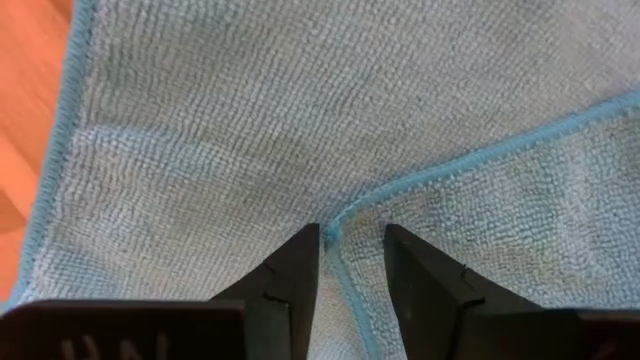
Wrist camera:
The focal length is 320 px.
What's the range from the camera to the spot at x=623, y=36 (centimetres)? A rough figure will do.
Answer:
about 9 centimetres
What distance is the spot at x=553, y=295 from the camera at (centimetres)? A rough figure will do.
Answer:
about 13 centimetres
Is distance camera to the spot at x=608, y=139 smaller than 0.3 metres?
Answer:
yes
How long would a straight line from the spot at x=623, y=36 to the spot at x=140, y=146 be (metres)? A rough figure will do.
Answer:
about 0.15 metres
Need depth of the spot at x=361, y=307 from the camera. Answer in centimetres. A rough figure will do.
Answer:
about 13 centimetres
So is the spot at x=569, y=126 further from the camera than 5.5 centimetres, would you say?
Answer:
yes
